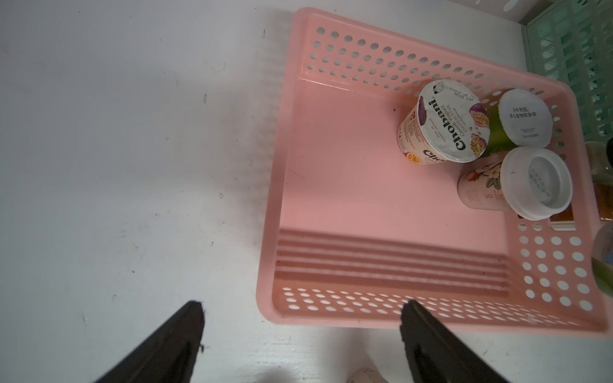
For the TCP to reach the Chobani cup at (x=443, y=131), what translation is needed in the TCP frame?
154 millimeters to the right, 33 millimeters up and 174 millimeters forward
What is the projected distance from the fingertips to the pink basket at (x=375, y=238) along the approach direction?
141 millimeters
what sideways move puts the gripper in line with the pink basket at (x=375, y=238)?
86 millimeters to the right
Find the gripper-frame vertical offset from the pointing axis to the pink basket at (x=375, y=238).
79 millimeters down
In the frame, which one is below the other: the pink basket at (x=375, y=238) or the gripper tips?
the gripper tips
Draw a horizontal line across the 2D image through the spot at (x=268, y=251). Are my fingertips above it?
no
